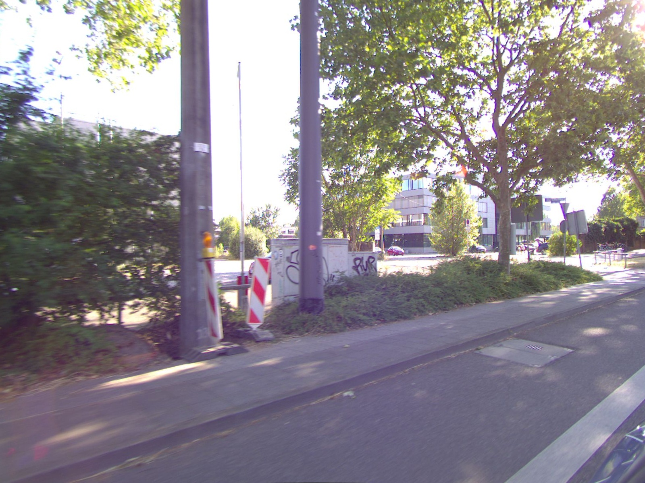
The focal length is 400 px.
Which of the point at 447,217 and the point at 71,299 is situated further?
the point at 447,217

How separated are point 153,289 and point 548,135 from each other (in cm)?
1075

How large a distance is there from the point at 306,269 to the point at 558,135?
26.0ft

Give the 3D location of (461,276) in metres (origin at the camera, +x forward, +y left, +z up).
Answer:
(10.16, -3.52, -0.85)

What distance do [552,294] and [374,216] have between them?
1657cm

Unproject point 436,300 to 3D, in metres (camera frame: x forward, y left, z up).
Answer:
(8.79, -2.49, -1.25)

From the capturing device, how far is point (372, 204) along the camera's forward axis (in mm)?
27679

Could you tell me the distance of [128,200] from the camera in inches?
228

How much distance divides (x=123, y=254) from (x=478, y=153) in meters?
10.6

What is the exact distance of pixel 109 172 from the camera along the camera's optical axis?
220 inches

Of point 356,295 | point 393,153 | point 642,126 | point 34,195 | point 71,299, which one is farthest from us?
point 642,126

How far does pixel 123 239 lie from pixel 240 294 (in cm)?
713

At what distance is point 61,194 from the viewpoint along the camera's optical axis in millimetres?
4743

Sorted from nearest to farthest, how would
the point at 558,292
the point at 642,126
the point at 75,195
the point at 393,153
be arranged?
the point at 75,195, the point at 558,292, the point at 393,153, the point at 642,126

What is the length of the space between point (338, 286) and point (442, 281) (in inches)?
96.2

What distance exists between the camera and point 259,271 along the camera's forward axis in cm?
636

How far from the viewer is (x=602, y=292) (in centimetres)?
1065

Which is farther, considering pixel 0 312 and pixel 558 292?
pixel 558 292

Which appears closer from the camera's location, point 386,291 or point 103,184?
point 103,184

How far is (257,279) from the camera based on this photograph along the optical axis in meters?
6.35

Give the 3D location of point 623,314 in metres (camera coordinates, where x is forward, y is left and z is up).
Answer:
(8.08, -6.01, -1.41)

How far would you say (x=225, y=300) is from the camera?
7.03 m

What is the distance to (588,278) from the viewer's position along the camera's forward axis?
14.4 metres
